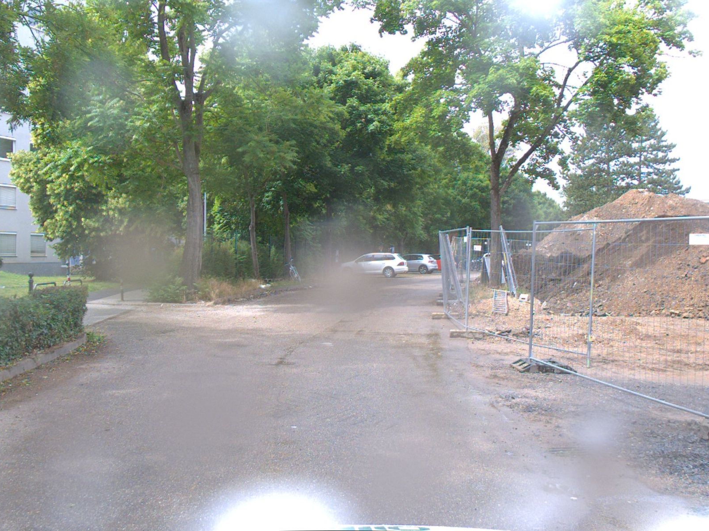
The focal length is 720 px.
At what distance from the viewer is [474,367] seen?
1013 centimetres

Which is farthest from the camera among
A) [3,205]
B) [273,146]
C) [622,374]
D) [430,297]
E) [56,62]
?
[3,205]

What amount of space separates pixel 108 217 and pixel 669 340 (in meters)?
27.6

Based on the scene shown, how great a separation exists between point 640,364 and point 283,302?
1244cm

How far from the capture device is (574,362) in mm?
10769

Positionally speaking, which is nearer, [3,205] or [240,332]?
[240,332]

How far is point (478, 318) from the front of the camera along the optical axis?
16.3m

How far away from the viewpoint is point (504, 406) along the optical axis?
299 inches

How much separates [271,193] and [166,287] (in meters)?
14.0

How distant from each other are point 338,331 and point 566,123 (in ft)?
40.3

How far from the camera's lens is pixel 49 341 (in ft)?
33.3

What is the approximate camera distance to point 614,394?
27.5 feet

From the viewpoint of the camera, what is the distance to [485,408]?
743cm

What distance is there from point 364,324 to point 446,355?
186 inches

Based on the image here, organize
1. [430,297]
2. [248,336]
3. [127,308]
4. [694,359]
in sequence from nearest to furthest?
[694,359] → [248,336] → [127,308] → [430,297]

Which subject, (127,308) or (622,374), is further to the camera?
(127,308)

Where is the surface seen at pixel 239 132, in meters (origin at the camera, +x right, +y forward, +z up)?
(-3.90, 24.05, 4.28)

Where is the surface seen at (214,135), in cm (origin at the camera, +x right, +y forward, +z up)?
(-467, 2371, 414)

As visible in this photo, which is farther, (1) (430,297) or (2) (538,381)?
(1) (430,297)

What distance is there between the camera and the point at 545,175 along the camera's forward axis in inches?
982

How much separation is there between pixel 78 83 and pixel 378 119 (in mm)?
21646

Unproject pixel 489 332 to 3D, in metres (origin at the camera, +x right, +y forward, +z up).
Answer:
(2.60, 13.83, -1.23)

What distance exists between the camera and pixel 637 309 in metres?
17.3
